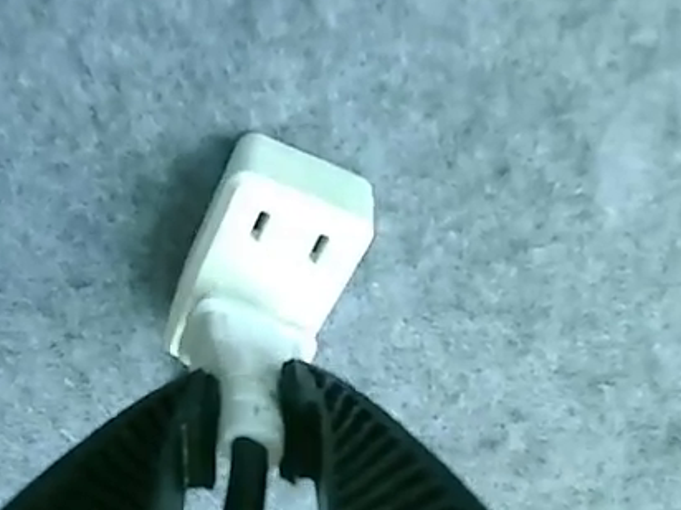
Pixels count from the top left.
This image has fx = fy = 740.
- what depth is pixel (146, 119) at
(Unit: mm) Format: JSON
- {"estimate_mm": 117}
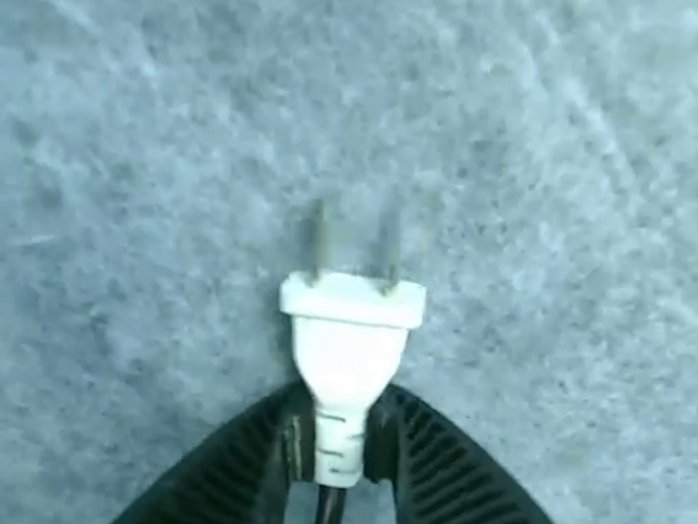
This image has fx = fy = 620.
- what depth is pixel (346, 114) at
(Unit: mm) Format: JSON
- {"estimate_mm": 101}
